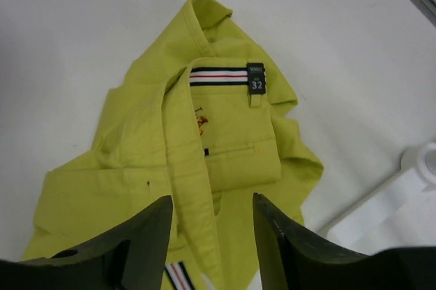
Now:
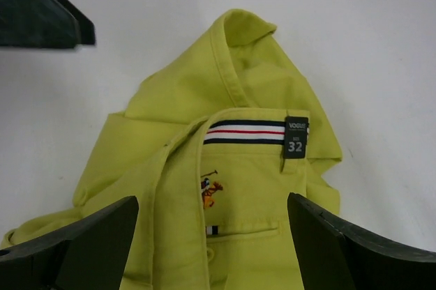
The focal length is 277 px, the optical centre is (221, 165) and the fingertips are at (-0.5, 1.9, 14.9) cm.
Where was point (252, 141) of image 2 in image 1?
[225, 83]
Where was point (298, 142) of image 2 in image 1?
[258, 81]
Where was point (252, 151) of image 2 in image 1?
[226, 91]
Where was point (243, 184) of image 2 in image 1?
[223, 117]
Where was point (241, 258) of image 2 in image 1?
[230, 172]
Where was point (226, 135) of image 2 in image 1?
[204, 79]
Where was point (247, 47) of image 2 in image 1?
[212, 29]
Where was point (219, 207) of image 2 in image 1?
[207, 135]
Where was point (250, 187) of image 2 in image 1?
[228, 119]
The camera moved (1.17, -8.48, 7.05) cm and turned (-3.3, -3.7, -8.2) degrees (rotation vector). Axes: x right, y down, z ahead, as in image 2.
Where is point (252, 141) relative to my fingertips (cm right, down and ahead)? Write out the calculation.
Match in image 1: (225, 83)
Lens distortion: small
Corrected for the turn = (225, 83) rotated by (3.3, 3.7, 8.2) degrees = (256, 68)
Shift in y = 68 - 141 = -73 px
Pixels from centre = 68 - 165 = -97 px
Depth = (focal length · move down - pixels from centre · move ahead) / shift = (277 · (-8.48) - (-97) · 7.05) / (-73) = (-2348.96 - (-683.85)) / (-73) = -1665.11 / (-73) = 22.8 cm
Right of the camera = (x - centre x) · depth / focal length = (252 - 221) · 22.8 / 277 = 2.6 cm
Down from the camera = (y - centre y) · depth / focal length = (141 - 165) · 22.8 / 277 = -2.0 cm
From the fingertips = (right, down, depth) - fingertips = (2.6, -2.0, 22.8) - (-0.5, 1.9, 14.9) = (3.1, -3.9, 7.9) cm
Between the fingers? no
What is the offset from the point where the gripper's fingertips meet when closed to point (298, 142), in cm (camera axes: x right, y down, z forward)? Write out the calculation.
Match in image 1: (258, 81)
Lens distortion: small
Corrected for the turn = (258, 81) rotated by (3.3, 3.7, 8.2) degrees = (290, 70)
Shift in y = 70 - 142 = -72 px
Pixels from centre = 70 - 165 = -95 px
Depth = (focal length · move down - pixels from centre · move ahead) / shift = (277 · (-8.48) - (-95) · 7.05) / (-72) = (-2348.96 - (-669.75)) / (-72) = -1679.21 / (-72) = 23.3 cm
Right of the camera = (x - centre x) · depth / focal length = (298 - 221) · 23.3 / 277 = 6.5 cm
Down from the camera = (y - centre y) · depth / focal length = (142 - 165) · 23.3 / 277 = -1.9 cm
From the fingertips = (right, down, depth) - fingertips = (6.5, -1.9, 23.3) - (-0.5, 1.9, 14.9) = (7.0, -3.8, 8.4) cm
Between the fingers? no
